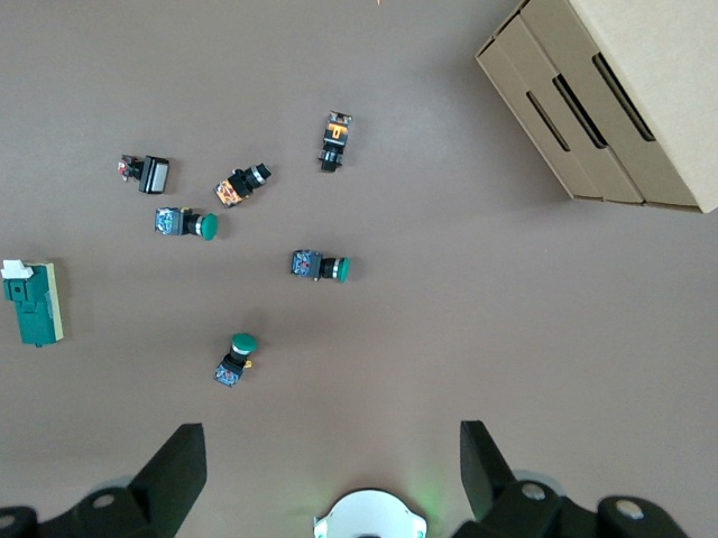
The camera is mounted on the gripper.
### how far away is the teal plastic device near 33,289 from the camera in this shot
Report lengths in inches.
24 inches.

